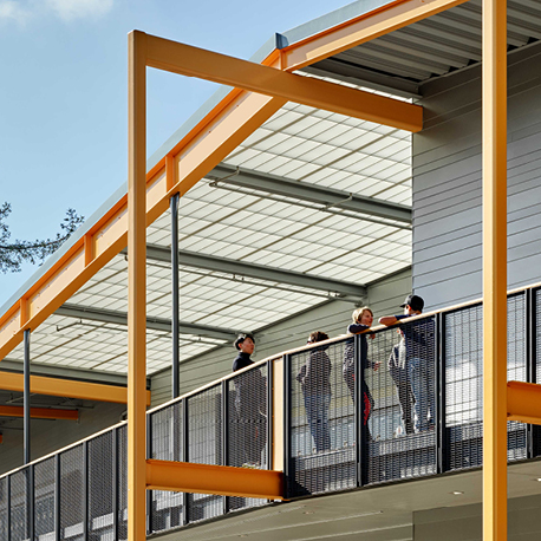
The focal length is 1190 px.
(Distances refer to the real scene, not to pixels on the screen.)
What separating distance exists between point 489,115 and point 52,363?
818 inches

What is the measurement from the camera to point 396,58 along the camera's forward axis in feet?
48.7

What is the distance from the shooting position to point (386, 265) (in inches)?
898

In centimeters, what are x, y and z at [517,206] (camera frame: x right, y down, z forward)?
(290, -76, 1401)

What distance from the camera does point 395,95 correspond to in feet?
50.9

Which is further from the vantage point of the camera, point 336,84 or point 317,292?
point 317,292

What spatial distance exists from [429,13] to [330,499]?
17.6ft

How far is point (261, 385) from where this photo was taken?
13537 millimetres

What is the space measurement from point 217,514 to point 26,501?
632 cm

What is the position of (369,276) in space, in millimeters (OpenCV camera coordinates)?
(1953, 128, 23582)

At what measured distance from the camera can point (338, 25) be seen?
13636 mm

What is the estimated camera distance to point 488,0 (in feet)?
26.4

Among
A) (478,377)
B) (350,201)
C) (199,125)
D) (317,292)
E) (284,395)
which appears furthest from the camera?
(317,292)

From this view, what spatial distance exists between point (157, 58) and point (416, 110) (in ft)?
14.7

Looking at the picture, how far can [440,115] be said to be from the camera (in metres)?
15.3

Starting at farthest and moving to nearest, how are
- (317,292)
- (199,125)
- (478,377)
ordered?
(317,292)
(199,125)
(478,377)

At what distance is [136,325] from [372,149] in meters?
7.24

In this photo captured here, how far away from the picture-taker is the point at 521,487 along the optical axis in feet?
40.9

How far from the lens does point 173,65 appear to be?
12.4 metres

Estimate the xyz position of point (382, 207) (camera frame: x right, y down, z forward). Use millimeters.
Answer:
(1860, -1054, 19834)

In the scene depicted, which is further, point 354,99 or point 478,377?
point 354,99

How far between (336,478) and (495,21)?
599 centimetres

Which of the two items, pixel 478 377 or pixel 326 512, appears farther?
pixel 326 512
